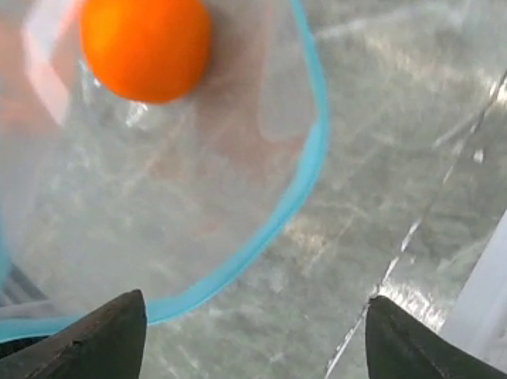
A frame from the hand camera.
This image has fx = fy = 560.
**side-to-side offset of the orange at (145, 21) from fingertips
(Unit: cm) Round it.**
left by 7

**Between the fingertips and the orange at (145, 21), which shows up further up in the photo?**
the orange at (145, 21)

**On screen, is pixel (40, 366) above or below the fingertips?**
below

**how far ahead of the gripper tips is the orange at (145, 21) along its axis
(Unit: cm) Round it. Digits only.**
22

